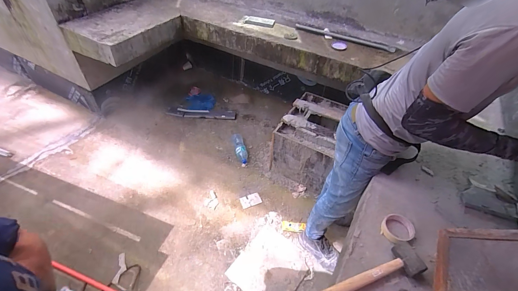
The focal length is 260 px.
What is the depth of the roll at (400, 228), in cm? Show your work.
Endpoints: (380, 228), (415, 229)
Actual size ≈ 10.1 cm
Size in pixels = √((415 − 380)² + (229 − 228)²) = 35 px
Depth = focal length × actual size / size in pixels = 260 × 10.1 / 35 = 75.0 cm
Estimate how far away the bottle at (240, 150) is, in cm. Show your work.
Endpoints: (235, 133), (245, 164)
Actual size ≈ 23.7 cm
Size in pixels = √((245 − 235)² + (164 − 133)²) = 33 px
Depth = focal length × actual size / size in pixels = 260 × 23.7 / 33 = 186.7 cm
